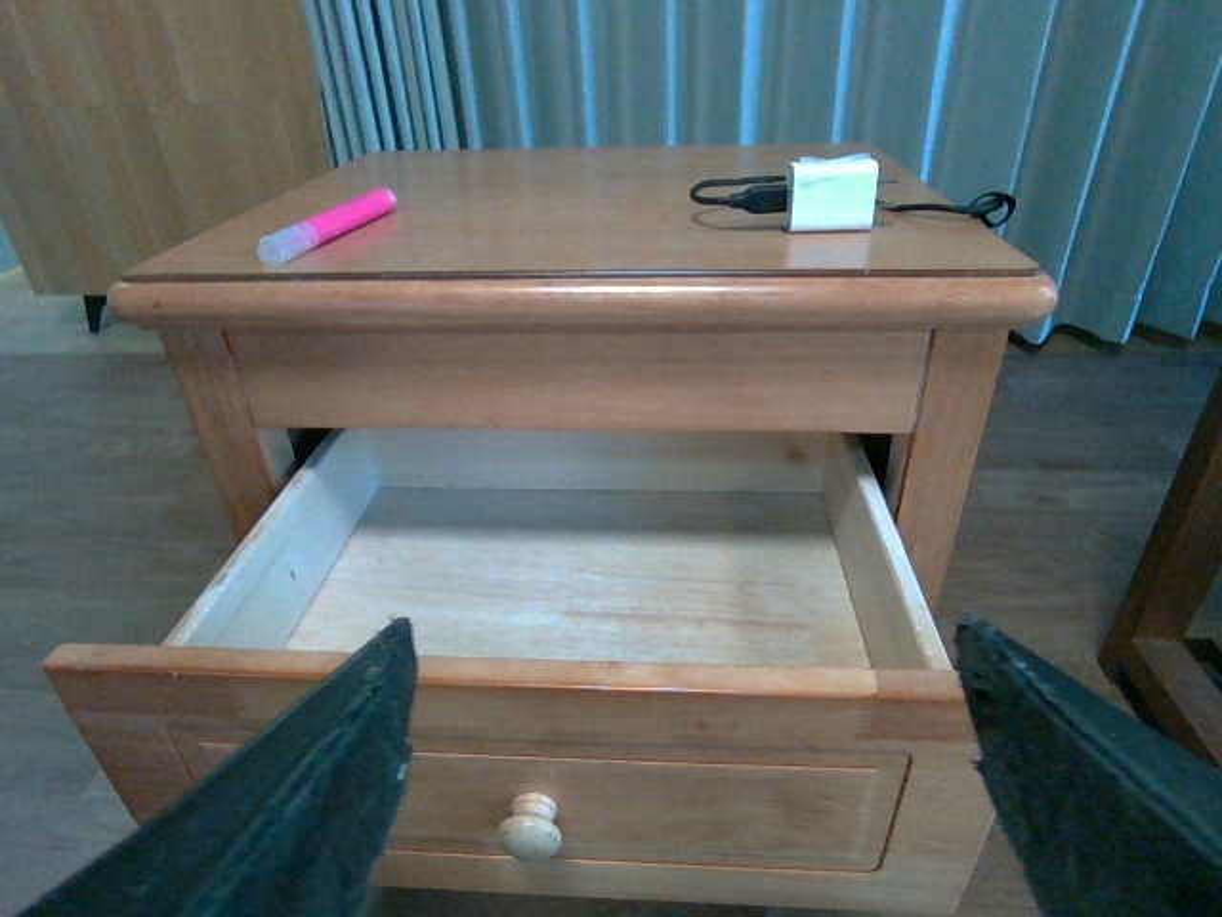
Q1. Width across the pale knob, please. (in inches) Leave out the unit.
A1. 0.8

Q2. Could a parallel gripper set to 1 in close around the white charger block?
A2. Nope

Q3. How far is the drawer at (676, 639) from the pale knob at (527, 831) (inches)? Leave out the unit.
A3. 6.4

